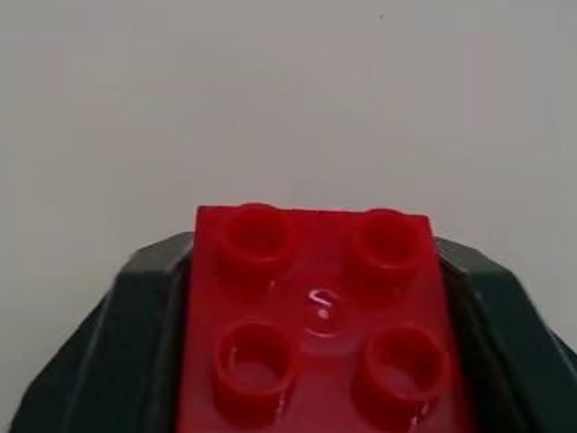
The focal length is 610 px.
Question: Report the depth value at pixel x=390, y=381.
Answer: 6.6 cm, roughly.

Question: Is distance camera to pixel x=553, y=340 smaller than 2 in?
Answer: no

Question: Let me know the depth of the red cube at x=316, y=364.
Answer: Its depth is about 6.8 cm.

